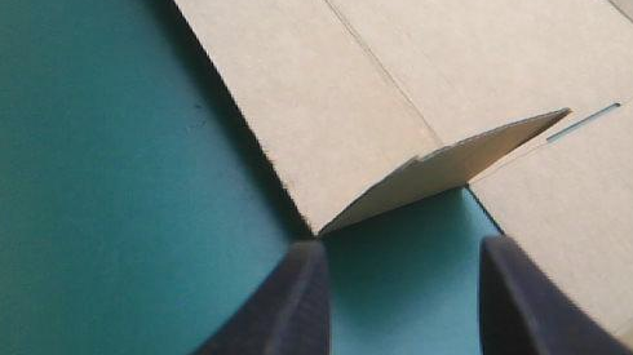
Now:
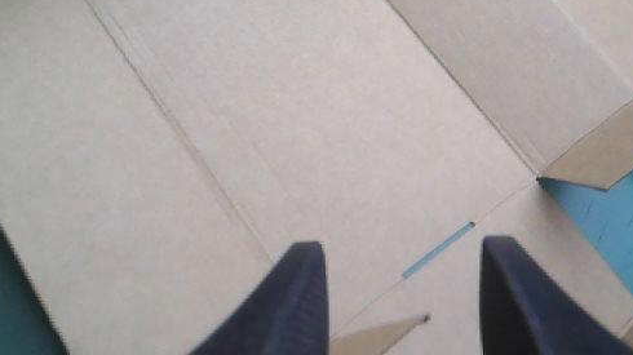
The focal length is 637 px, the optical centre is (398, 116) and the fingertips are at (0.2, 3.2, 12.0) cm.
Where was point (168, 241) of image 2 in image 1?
[338, 89]
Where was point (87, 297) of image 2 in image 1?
[274, 113]
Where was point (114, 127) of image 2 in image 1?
[294, 12]
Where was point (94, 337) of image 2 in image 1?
[281, 140]
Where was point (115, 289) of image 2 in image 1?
[296, 112]
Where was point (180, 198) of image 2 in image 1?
[346, 63]
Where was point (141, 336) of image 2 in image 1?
[317, 146]
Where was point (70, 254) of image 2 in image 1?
[261, 84]
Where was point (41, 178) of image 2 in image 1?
[241, 35]
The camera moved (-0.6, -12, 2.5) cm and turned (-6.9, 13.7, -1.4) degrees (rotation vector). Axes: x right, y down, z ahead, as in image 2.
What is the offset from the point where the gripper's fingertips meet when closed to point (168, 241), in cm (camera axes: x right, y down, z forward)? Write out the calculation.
Same point in image 1: (338, 89)
Lens distortion: small
With the camera's turn undone = (338, 89) rotated by (6.9, -13.7, 1.4) degrees = (177, 4)
Parallax in y = 4 - 241 = -237 px
Pixels from centre = 4 - 116 = -112 px
Depth = (focal length × move down - pixels from centre × move ahead) / parallax = (637 × (-12) - (-112) × 2.5) / (-237) = (-7644 - (-280)) / (-237) = -7364 / (-237) = 31.1 cm
Right of the camera = (x - centre x) × depth / focal length = (168 - 398) × 31.1 / 637 = -11.2 cm
Down from the camera = (y - centre y) × depth / focal length = (241 - 116) × 31.1 / 637 = 6.1 cm
Offset = (right, down, depth) - fingertips = (-11.2, 6.1, 31.1) - (0.2, 3.2, 12.0) = (-11.4, 2.9, 19.1) cm
Between the fingers? no
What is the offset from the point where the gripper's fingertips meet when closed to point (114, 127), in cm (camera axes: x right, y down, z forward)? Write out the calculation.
Same point in image 1: (294, 12)
Lens distortion: small
With the camera's turn undone = (294, 12) rotated by (6.9, -13.7, 1.4) degrees = (126, -85)
Parallax in y = -85 - 127 = -212 px
Pixels from centre = -85 - 116 = -201 px
Depth = (focal length × move down - pixels from centre × move ahead) / parallax = (637 × (-12) - (-201) × 2.5) / (-212) = (-7644 - (-502.5)) / (-212) = -7141.5 / (-212) = 33.7 cm
Right of the camera = (x - centre x) × depth / focal length = (114 - 398) × 33.7 / 637 = -15.0 cm
Down from the camera = (y - centre y) × depth / focal length = (127 - 116) × 33.7 / 637 = 0.6 cm
Offset = (right, down, depth) - fingertips = (-15.0, 0.6, 33.7) - (0.2, 3.2, 12.0) = (-15.2, -2.6, 21.7) cm
Between the fingers? no
